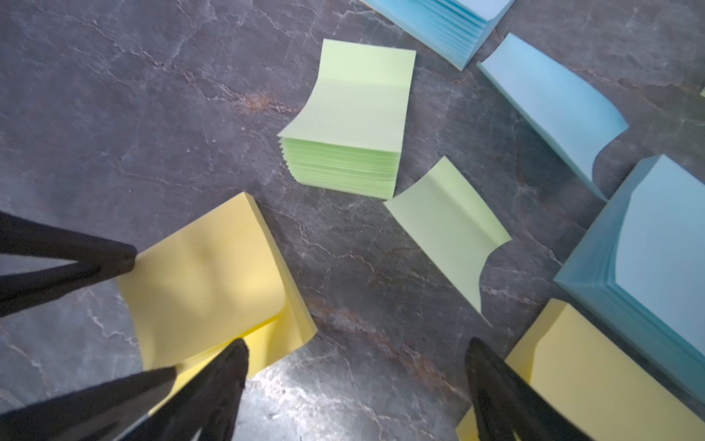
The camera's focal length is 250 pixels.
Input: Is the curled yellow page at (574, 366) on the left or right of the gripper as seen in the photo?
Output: right
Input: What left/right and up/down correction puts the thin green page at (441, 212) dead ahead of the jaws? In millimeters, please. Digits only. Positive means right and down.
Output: [45, -30]
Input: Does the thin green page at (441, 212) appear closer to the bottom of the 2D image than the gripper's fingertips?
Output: no
